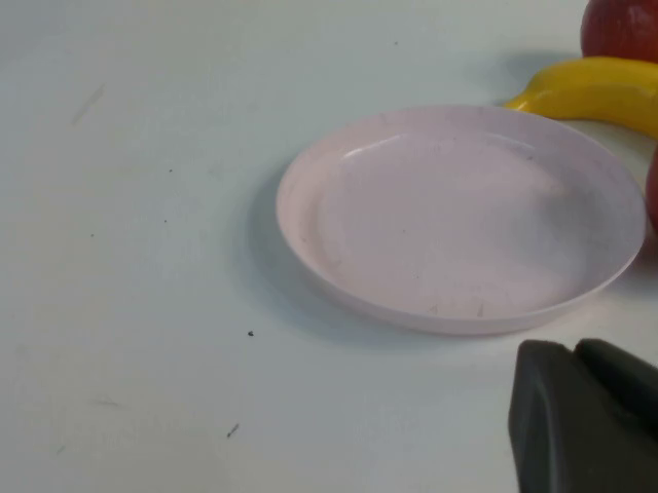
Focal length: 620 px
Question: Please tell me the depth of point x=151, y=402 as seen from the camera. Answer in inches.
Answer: 10.3 in

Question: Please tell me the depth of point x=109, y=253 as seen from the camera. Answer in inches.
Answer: 13.1 in

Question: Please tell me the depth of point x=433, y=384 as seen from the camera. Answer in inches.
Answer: 10.3 in

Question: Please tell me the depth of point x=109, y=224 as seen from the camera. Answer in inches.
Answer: 13.8 in

